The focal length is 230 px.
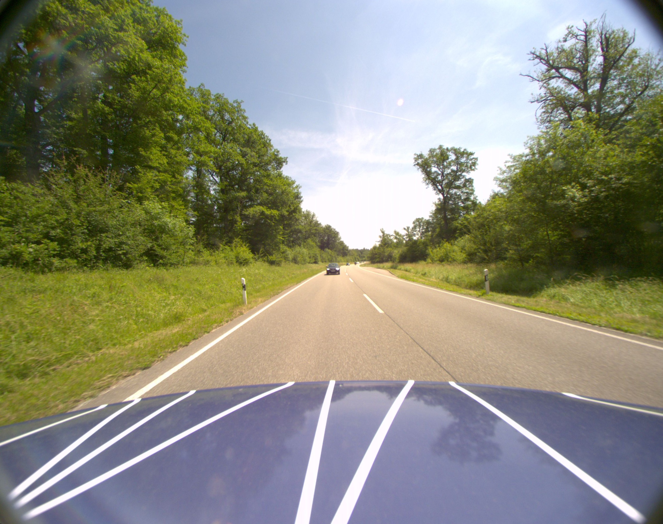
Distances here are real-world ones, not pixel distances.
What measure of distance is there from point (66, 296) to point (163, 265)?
722cm

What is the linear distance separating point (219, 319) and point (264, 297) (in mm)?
4630

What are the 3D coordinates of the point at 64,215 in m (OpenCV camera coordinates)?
(-10.75, -1.97, 9.32)

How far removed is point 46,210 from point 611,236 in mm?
23989

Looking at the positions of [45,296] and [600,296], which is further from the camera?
[600,296]

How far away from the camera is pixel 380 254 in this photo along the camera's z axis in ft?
262

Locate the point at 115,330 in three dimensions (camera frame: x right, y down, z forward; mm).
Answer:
(-5712, 1728, 6118)

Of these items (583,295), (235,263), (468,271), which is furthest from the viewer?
(235,263)

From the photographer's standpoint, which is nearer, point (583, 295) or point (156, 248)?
point (583, 295)

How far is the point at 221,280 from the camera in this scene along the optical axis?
15.3m

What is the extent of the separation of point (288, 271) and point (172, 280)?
20.0 metres

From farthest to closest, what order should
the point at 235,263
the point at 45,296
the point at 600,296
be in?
1. the point at 235,263
2. the point at 600,296
3. the point at 45,296

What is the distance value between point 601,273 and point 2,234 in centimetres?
2377

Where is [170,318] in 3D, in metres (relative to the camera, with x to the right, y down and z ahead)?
(-4.67, 1.55, 6.68)

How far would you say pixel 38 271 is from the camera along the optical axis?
8.00 metres

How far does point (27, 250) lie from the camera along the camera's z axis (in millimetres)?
7989

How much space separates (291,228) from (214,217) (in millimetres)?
40260

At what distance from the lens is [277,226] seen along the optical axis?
3628cm

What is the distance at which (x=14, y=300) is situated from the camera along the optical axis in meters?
5.96

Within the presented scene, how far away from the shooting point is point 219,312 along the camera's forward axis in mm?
8788

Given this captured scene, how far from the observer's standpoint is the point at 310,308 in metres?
8.52

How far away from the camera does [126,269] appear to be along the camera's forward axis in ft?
38.2
